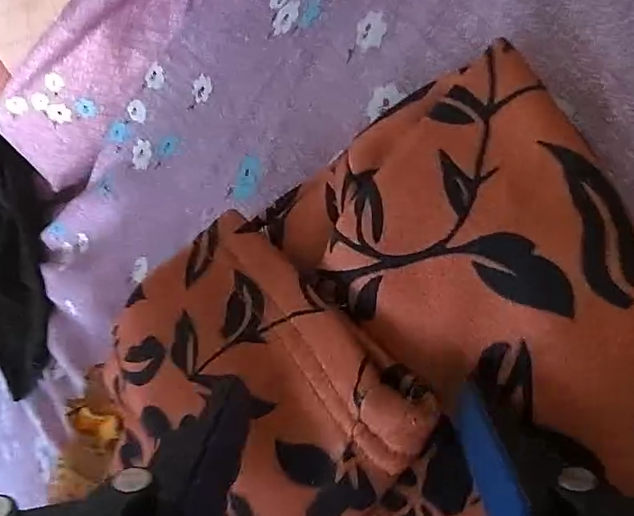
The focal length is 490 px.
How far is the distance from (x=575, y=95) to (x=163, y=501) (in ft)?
0.478

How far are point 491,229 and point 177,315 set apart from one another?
0.368ft

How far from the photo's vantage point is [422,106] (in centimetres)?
14.3

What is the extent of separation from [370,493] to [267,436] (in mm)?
36

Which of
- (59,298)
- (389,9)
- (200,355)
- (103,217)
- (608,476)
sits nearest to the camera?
(608,476)

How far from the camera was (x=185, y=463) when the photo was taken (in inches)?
3.40

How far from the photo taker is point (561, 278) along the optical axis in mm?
101

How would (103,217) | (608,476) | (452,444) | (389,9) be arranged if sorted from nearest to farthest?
(608,476) < (452,444) < (389,9) < (103,217)

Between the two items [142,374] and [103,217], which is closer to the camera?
[142,374]

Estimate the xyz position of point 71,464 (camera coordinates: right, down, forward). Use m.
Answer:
(-0.169, 0.139, 0.286)

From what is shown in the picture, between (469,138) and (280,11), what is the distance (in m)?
0.187

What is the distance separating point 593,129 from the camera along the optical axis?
0.394ft

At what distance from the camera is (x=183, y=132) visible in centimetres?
31.2

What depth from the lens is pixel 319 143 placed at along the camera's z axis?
0.666 feet

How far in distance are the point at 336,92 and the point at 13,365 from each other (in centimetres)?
46.8

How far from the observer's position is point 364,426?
12.6 centimetres

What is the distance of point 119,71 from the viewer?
0.399 metres

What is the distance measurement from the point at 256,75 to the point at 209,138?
47 millimetres

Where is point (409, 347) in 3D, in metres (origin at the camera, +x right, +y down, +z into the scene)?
(0.025, 0.024, 0.130)

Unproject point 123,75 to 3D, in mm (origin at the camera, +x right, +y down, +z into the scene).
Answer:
(-177, -164, 402)

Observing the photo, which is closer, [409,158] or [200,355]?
[409,158]

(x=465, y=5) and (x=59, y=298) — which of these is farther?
(x=59, y=298)

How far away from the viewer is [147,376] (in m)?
0.168
